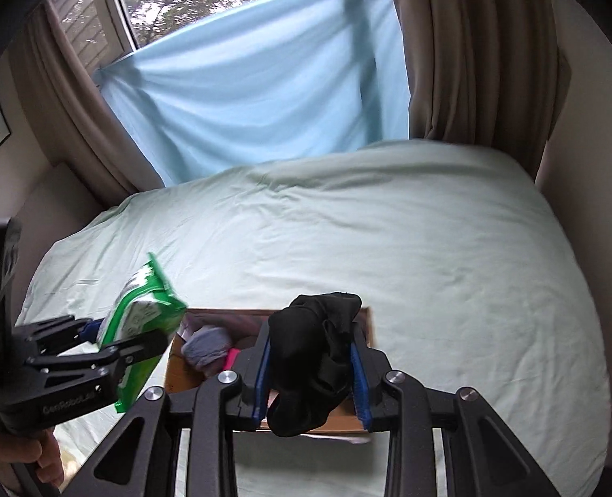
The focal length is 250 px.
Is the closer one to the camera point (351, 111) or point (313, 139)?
point (351, 111)

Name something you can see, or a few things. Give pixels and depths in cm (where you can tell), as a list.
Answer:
- black sock (314, 363): 10.3 cm
- open cardboard box (367, 327)
- pale green bed (429, 241): 46.8 cm

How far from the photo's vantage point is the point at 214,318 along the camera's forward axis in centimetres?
39.4

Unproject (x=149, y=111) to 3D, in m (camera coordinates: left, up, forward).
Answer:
(0.677, 0.610, 0.806)

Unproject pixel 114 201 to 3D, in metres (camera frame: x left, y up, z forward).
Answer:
(0.937, 0.248, 0.942)

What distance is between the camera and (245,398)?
6.7 cm

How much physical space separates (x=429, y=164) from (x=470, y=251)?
0.27 m

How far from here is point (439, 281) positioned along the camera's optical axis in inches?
16.19

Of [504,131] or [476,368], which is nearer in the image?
[476,368]

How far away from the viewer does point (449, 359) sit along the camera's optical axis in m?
0.32

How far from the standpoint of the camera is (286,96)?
785 millimetres

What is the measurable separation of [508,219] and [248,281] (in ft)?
2.04

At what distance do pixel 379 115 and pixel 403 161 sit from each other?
34.9 cm

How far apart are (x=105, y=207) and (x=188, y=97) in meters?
0.71

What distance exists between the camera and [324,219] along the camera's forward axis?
22.50 inches

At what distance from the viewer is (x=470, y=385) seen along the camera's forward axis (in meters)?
0.28

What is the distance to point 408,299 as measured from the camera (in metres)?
0.41
